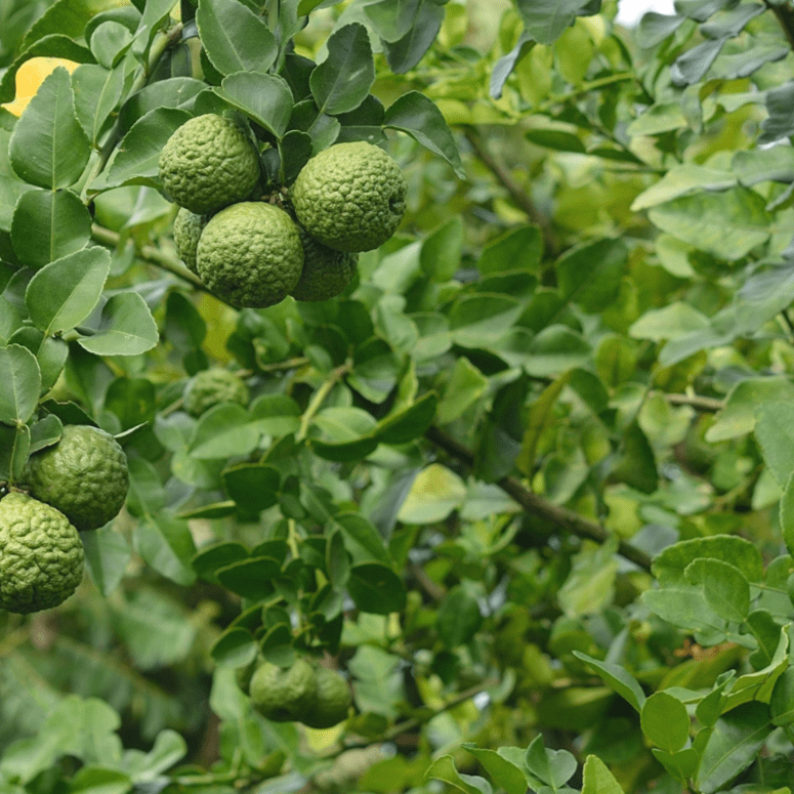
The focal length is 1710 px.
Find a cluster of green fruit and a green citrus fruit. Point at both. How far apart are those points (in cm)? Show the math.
Cluster of green fruit: at (275, 219), depth ≈ 79.6 cm
Green citrus fruit: at (25, 555), depth ≈ 75.6 cm
Offset across the image ≈ 18.7 cm
Depth offset = 79.6 − 75.6 = 4.0 cm
Distance = √(offset across the image² + depth offset²) = √(18.7² + 4.0²) = 19.1 cm
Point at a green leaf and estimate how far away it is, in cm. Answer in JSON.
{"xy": [49, 136], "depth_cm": 81.6}
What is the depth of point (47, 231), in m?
0.813
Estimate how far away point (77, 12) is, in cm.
89.3
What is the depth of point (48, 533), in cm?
76.6
